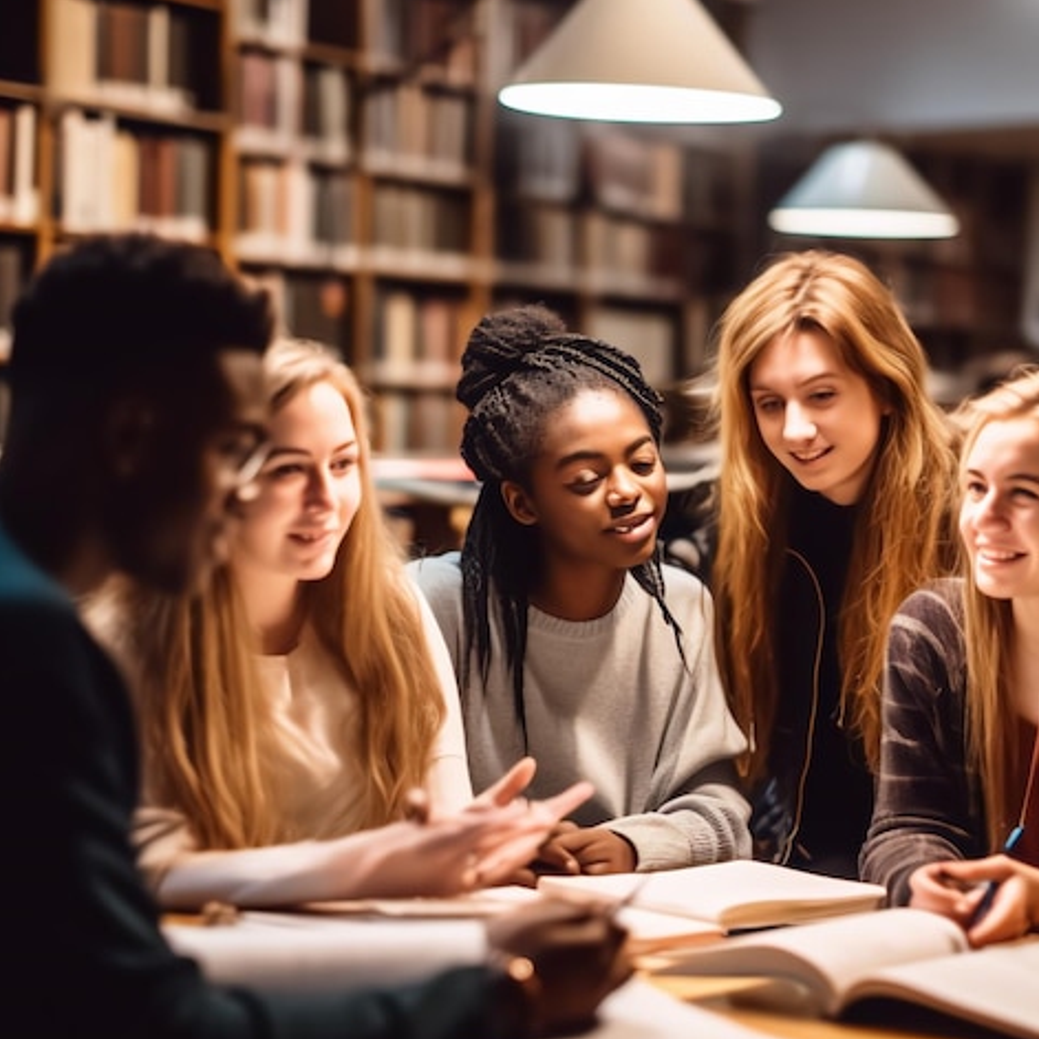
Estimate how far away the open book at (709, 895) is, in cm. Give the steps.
Edge pixels: (542, 893), (884, 893)
True span ≈ 32.9 cm
Apparent span = 884 − 542 = 342 px
Focal length ≈ 2020 px
Depth = focal length × true span ÷ apparent span = 2020 × 32.9 ÷ 342 = 194.3 cm
